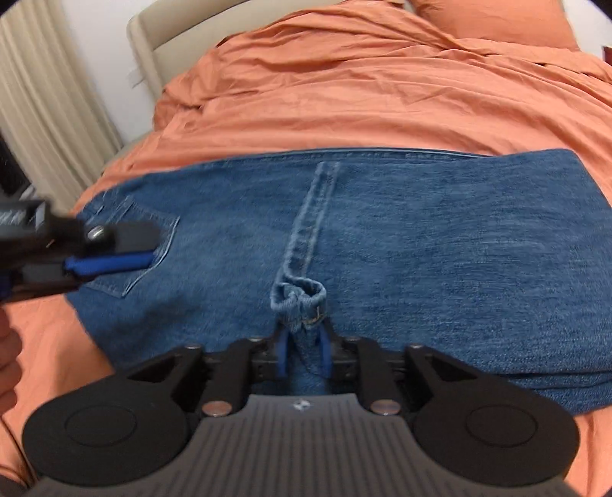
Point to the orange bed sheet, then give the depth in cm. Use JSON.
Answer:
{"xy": [344, 96], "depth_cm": 43.2}

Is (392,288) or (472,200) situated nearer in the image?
(392,288)

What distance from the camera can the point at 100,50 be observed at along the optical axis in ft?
3.13

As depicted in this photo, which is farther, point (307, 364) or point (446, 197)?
point (446, 197)

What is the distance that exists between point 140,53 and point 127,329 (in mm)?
1361

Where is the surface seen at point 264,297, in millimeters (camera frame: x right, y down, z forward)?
(-26, 27, 193)

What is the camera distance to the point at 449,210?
0.637ft

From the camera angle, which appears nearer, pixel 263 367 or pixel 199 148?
pixel 263 367

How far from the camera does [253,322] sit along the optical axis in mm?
176

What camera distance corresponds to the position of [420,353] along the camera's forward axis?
83 mm

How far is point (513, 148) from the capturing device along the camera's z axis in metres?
0.22

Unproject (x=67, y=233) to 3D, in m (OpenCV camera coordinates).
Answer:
(-0.097, -0.010, 0.089)

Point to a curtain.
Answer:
(46,96)

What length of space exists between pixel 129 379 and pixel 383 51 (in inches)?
30.28

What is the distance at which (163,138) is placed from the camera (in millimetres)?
601

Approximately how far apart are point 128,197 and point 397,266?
36.6cm

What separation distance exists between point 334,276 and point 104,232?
14.0 centimetres

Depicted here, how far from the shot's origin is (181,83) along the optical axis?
820 mm

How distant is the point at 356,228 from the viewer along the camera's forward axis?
0.21 meters
